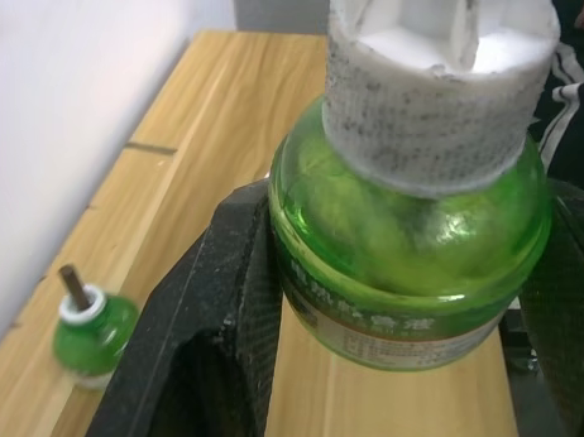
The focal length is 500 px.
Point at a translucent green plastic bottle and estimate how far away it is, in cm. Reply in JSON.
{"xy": [401, 281], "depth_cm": 6.2}
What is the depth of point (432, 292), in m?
0.062
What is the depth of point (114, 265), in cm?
32.4
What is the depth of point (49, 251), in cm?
33.2
